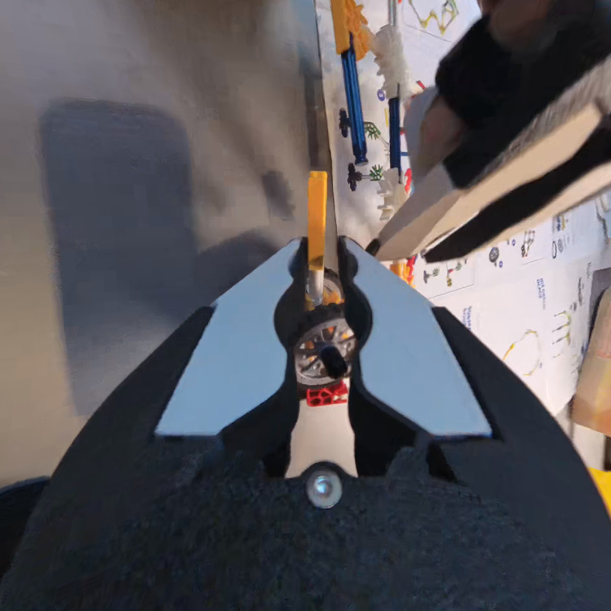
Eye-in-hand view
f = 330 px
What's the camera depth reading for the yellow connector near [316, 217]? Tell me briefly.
Roughly 11.9 cm.

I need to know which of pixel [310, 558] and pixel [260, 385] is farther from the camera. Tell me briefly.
My answer is pixel [260, 385].

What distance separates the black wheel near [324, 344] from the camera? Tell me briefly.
Close to 14.3 cm.

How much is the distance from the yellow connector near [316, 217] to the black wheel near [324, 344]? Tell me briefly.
Just about 5.5 cm.

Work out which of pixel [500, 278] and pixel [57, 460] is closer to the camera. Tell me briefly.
Pixel [57, 460] is nearer.

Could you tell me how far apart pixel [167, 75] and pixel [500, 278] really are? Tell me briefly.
~29.9 cm

